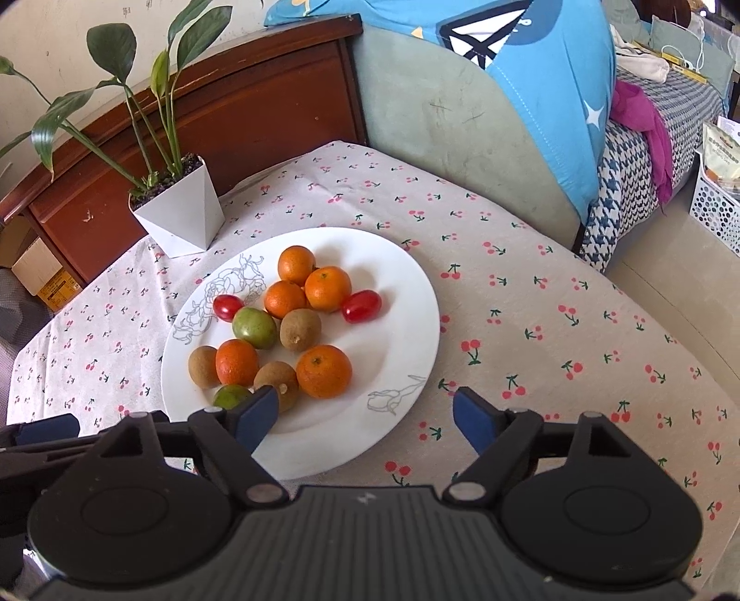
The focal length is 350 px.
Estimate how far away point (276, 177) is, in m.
0.399
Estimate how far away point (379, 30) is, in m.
0.304
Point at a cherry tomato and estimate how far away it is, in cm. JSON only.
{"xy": [363, 305], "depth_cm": 22.1}
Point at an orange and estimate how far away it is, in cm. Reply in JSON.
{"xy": [322, 368], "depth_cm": 18.6}
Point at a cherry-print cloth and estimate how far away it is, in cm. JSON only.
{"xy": [538, 332], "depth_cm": 20.5}
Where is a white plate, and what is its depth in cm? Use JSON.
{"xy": [391, 351], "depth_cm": 20.8}
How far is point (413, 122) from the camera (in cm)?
36.9
